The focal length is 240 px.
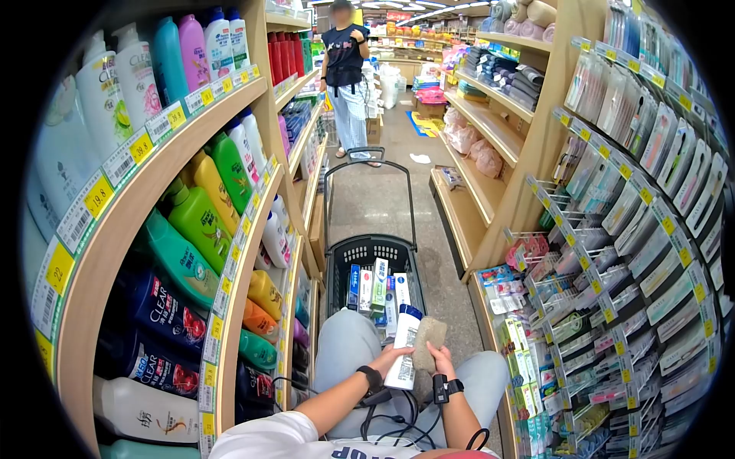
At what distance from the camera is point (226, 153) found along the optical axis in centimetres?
37.5

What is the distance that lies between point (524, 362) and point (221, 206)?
115.9 cm

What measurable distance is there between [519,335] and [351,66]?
2188 mm

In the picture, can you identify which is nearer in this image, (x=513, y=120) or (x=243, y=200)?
(x=243, y=200)

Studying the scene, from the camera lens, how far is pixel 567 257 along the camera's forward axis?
69.2 cm

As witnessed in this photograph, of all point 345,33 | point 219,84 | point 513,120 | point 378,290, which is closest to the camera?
point 219,84

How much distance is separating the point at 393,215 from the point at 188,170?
1.467 metres

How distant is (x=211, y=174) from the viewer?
33.3cm

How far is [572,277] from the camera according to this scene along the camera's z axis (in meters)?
0.800

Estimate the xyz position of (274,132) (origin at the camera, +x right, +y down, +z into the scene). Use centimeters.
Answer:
(-30.9, -31.2, 56.8)

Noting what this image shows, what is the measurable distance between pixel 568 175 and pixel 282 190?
3.407 feet

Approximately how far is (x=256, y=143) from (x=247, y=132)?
42 mm

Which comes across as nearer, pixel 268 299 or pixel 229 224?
pixel 229 224

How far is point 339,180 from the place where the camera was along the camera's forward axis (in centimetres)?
192.5

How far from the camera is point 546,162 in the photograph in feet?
2.311

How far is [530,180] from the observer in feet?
2.322

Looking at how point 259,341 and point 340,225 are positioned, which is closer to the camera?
point 259,341

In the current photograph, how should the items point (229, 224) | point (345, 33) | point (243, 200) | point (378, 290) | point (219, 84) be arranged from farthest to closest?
point (345, 33) → point (378, 290) → point (243, 200) → point (229, 224) → point (219, 84)

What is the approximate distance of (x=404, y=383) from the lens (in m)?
0.465

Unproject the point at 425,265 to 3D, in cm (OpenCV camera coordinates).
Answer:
(25.7, 14.0, 139.4)

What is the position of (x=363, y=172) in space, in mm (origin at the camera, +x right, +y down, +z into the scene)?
(-177, -620, 2027)

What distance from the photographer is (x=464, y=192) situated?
169.8cm

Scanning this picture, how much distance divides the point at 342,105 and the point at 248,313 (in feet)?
6.495
